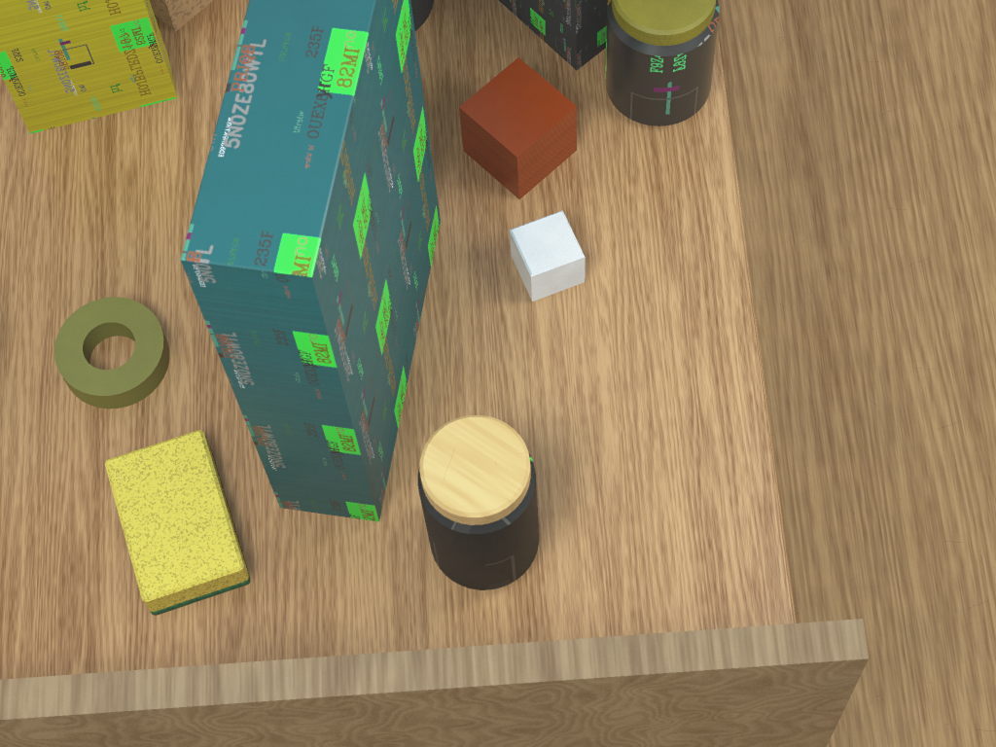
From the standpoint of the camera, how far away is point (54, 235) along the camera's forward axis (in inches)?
47.24

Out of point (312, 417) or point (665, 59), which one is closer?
point (312, 417)

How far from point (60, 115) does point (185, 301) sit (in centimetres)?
15.7

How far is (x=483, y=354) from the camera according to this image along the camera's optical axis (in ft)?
3.783

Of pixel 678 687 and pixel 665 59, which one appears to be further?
pixel 665 59

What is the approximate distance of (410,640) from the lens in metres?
1.079

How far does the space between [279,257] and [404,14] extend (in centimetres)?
19.5

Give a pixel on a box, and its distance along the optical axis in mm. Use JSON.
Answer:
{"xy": [319, 242], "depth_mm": 838}

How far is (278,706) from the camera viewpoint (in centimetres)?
92.0

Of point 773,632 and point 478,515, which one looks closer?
point 773,632

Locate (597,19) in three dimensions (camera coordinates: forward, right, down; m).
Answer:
(1.206, 0.063, -0.225)

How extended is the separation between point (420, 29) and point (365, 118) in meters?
0.367

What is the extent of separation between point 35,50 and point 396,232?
28.5 cm

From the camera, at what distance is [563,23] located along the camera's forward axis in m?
1.204

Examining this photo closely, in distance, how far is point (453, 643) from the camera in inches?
42.41

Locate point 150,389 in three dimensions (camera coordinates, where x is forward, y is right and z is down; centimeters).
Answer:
(114.7, -21.0, 1.0)

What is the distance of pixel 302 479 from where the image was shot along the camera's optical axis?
41.91 inches

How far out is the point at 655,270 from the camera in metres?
1.173
